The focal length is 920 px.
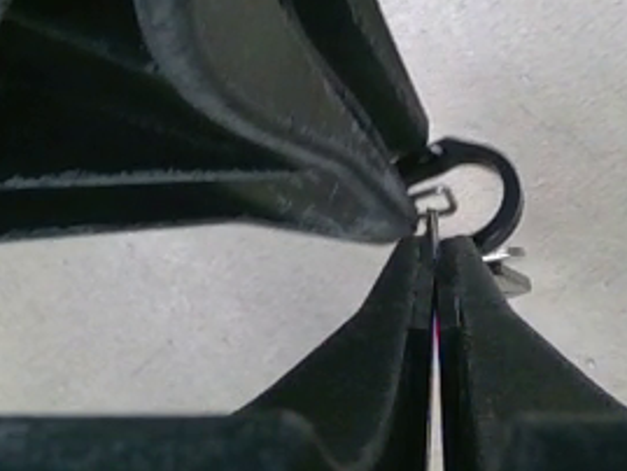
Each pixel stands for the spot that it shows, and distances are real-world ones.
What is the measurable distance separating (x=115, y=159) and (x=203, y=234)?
130 millimetres

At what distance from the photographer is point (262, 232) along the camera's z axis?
0.244 meters

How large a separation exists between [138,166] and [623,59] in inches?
5.42

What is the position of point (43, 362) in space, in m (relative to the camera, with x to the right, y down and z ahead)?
(-0.073, 0.034, 0.265)

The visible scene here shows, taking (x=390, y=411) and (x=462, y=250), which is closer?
(x=390, y=411)

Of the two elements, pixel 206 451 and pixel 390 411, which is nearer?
pixel 206 451

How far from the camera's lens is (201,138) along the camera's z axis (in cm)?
12.3

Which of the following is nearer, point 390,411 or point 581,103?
point 390,411

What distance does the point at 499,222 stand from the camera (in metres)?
0.159

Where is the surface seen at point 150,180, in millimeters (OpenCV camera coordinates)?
(-21, -7, 123)

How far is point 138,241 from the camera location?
256 millimetres

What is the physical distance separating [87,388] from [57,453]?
232mm

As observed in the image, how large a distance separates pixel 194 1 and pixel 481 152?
0.105 meters

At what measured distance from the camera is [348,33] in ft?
0.416

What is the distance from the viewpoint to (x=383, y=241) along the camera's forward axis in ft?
0.517

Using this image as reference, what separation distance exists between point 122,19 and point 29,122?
0.129 feet

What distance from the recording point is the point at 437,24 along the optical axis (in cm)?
22.9

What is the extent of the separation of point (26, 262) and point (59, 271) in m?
0.011

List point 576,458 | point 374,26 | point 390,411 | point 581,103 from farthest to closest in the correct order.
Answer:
point 581,103, point 374,26, point 390,411, point 576,458

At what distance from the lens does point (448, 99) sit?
0.227m

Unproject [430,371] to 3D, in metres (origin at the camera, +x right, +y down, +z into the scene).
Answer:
(0.012, 0.014, 0.094)

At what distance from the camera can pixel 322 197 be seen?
0.140 metres

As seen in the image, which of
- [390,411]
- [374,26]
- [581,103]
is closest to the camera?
[390,411]
